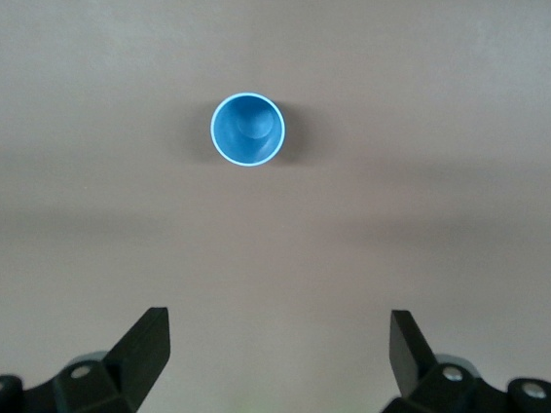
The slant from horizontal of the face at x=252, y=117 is 7°.
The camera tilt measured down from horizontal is 71°.
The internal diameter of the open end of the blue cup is 73 millimeters.
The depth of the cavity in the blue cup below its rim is 94 millimeters.
